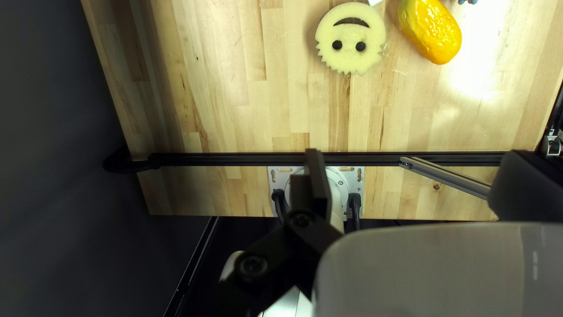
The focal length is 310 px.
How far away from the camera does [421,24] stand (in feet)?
1.407

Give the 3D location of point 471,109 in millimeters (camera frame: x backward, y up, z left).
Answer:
(-522, 88, -318)

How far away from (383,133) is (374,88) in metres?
0.084

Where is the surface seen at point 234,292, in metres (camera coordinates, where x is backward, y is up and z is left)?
(-0.088, -0.037, 0.013)

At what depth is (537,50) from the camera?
469 mm

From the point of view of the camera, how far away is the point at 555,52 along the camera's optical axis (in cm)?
46.7

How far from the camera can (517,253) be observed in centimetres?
7.1

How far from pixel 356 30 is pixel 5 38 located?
0.487 meters

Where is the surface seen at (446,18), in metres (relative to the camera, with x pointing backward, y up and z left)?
(-0.426, 0.197, -0.225)

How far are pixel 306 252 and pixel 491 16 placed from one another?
525 millimetres

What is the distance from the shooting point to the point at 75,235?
1.779ft

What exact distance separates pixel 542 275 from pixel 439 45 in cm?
44.9

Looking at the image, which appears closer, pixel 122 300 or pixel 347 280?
pixel 347 280

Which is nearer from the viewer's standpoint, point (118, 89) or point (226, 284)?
point (226, 284)

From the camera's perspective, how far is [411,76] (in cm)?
50.7

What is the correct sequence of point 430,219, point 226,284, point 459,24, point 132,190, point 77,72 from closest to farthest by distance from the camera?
point 226,284 → point 459,24 → point 77,72 → point 430,219 → point 132,190

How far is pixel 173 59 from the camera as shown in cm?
53.8

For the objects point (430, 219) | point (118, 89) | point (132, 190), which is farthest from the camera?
point (132, 190)

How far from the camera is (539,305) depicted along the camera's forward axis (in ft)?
0.199

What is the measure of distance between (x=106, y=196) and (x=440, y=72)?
0.643m

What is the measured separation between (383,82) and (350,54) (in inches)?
3.39

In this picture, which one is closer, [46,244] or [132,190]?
[46,244]

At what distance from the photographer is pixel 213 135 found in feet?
1.967
